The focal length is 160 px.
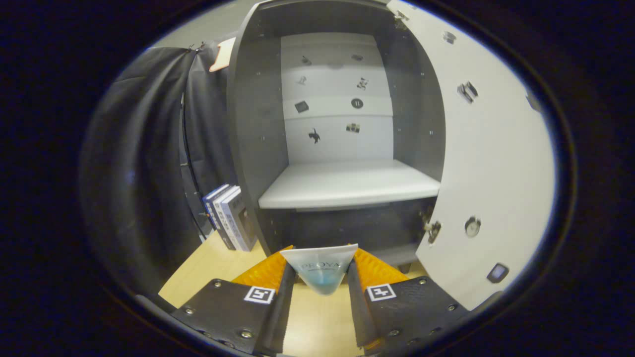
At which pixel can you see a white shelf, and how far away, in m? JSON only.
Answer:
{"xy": [347, 186], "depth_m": 0.290}

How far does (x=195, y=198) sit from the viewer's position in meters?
0.700

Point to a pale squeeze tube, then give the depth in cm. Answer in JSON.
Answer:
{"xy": [321, 269], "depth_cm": 10.5}

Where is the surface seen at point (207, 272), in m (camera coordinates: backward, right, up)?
(-0.393, -0.418, -0.369)

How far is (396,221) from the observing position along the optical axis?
45.8 cm

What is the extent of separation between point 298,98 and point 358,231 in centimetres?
50.0

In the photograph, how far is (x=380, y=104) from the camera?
44.4cm

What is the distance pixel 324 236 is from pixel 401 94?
51.9 cm

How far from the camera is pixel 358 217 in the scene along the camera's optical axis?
511 mm

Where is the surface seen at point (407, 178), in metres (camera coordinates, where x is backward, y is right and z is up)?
(-0.306, 0.178, 0.015)

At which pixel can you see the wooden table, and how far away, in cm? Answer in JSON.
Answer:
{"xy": [209, 267], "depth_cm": 42.2}

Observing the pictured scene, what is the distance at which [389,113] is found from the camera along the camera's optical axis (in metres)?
0.453

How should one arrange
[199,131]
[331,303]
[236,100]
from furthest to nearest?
[199,131]
[331,303]
[236,100]

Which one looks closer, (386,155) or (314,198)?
(314,198)

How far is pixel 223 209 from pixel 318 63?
0.636 meters

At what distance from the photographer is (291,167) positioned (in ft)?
1.555

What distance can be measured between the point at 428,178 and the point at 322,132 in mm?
343

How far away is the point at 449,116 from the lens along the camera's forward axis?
0.617 feet

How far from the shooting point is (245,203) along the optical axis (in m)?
0.246

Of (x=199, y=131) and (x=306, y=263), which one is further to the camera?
(x=199, y=131)

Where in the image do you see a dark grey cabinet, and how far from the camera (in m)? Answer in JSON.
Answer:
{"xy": [253, 123], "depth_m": 0.251}
